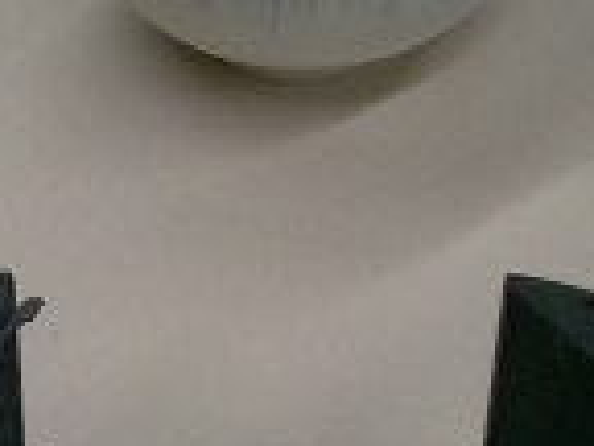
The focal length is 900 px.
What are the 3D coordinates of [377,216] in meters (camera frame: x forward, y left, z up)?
(0.271, -0.023, 0.001)

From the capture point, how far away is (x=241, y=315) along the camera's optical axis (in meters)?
0.247

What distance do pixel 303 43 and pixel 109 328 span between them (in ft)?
0.326

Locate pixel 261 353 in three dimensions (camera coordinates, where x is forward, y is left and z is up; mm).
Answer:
(240, 10, -35)

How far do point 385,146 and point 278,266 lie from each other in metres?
0.057

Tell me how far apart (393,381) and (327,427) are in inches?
0.88

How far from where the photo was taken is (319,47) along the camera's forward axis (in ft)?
0.884

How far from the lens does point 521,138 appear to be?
0.958 feet

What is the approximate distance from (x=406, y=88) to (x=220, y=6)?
73 millimetres

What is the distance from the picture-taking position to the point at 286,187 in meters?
0.276

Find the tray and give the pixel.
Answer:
[167, 402]

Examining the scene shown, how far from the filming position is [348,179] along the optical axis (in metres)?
0.280

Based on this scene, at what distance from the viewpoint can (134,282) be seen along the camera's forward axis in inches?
9.89

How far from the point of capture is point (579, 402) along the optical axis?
0.094 m

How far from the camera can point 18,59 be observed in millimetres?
304
